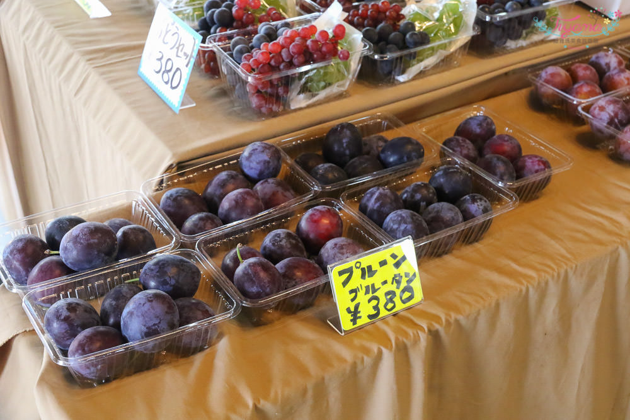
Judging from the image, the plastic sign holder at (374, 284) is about 10 cm long.
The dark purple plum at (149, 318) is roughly 5 cm across.
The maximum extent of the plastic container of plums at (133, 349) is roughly 18 cm.
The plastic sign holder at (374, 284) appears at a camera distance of 81 cm.
